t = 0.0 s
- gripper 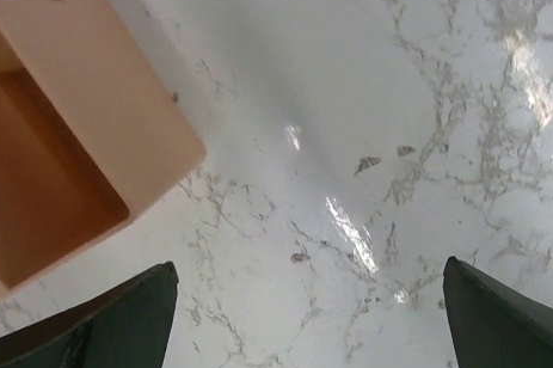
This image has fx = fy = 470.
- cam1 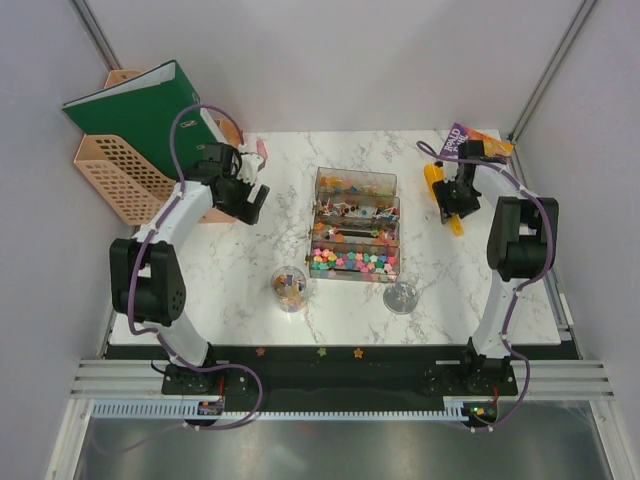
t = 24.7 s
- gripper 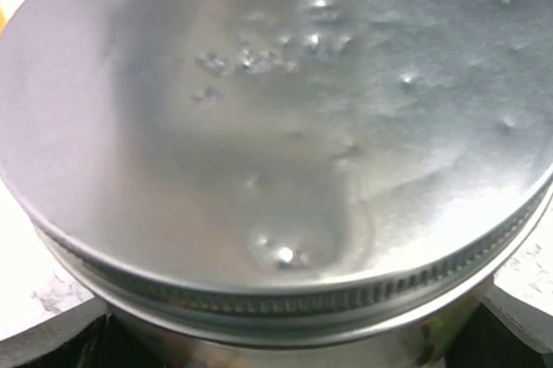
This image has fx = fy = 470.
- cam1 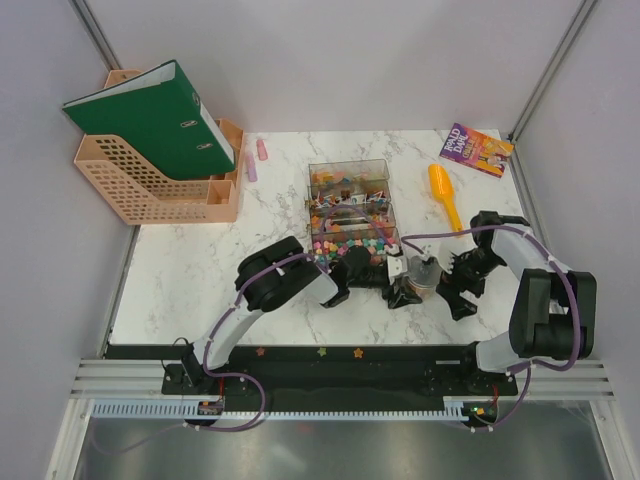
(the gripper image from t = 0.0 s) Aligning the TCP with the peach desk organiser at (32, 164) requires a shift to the left.
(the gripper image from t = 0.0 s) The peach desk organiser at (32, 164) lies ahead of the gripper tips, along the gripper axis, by 70 mm.
